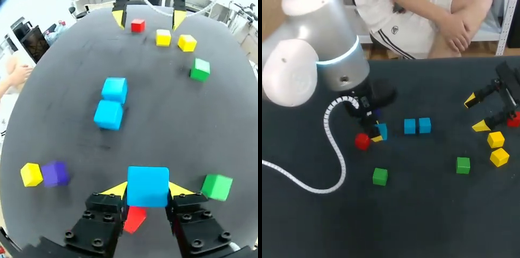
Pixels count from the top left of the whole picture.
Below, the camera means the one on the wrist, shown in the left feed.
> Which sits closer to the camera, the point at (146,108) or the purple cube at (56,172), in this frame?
The purple cube at (56,172).
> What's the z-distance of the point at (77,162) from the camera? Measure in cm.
17.6 centimeters.
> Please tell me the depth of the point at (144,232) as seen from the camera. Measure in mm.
131 millimeters.
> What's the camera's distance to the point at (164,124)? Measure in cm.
18.0 centimeters.
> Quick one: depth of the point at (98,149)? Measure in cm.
17.9 centimeters.
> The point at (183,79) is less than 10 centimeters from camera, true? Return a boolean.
False
